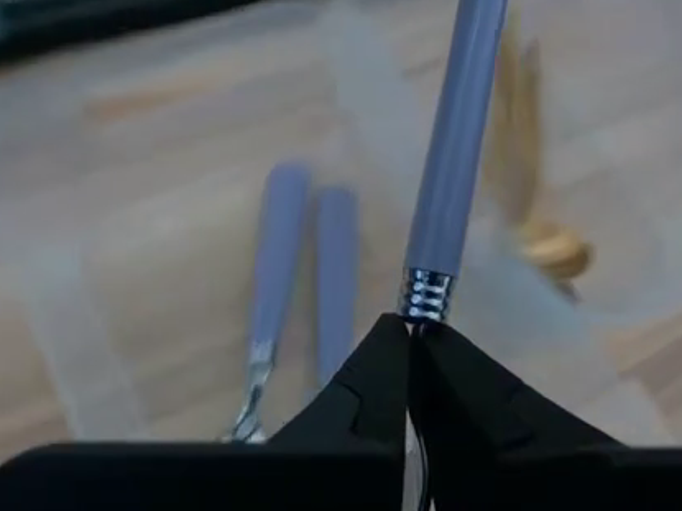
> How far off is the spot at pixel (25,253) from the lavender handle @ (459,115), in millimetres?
189
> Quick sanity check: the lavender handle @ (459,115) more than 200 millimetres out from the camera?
No.
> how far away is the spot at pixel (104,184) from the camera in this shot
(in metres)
0.231
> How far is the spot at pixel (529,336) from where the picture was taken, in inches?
9.2
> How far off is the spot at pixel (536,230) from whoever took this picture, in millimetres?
249
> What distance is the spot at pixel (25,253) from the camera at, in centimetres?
21.6
